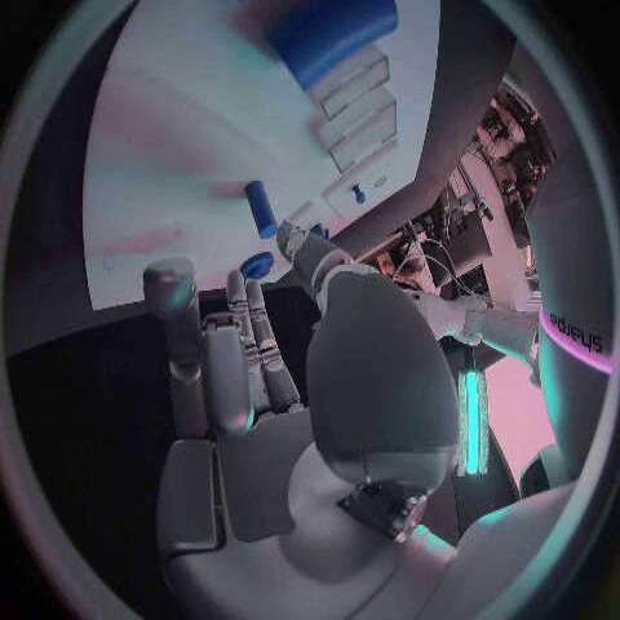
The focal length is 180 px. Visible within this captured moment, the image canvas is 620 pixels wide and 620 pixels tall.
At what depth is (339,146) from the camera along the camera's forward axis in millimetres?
121

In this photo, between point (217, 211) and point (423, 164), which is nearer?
point (217, 211)

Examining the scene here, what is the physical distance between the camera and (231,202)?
142 millimetres

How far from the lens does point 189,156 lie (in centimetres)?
8.3

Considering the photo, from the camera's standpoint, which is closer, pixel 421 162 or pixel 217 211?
pixel 217 211

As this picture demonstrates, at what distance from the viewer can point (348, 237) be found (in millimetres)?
433

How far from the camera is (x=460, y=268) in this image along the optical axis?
1123mm

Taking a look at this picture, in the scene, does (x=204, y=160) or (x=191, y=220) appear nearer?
(x=204, y=160)

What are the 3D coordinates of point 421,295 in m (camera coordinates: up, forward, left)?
(0.026, 0.351, -0.271)

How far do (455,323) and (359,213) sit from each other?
354 mm

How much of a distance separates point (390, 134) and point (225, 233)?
0.190m

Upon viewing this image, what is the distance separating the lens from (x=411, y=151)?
7.30 inches

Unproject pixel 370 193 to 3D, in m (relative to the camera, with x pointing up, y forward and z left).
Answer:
(0.152, 0.251, -0.107)

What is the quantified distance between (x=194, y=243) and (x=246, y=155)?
98 millimetres

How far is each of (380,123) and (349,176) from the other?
0.079m

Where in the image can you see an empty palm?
(258, 428)

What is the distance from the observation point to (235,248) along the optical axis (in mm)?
217

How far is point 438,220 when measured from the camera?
59.8 centimetres
